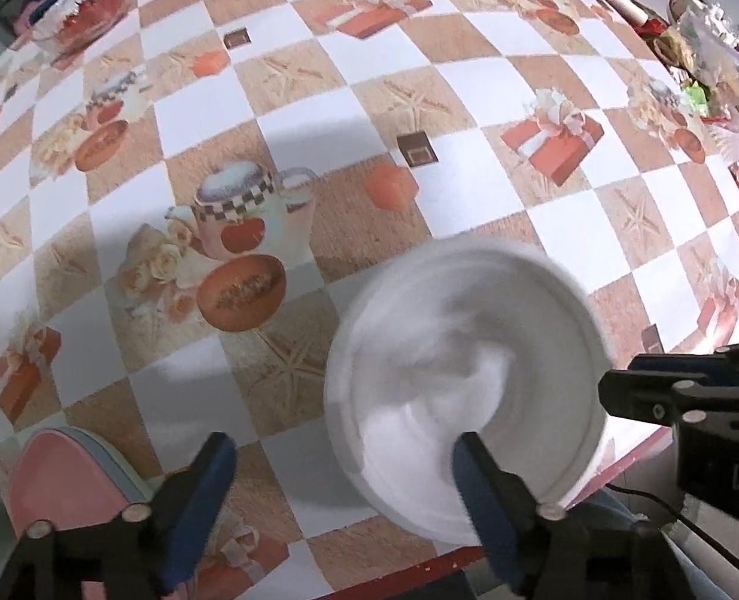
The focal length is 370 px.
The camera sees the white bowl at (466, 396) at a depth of 18.0 cm.
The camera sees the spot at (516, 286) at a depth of 16.2 cm.
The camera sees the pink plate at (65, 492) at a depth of 13.8 cm.
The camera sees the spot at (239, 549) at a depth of 16.5 cm.
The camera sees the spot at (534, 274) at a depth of 15.4 cm.
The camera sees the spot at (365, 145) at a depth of 20.8 cm.
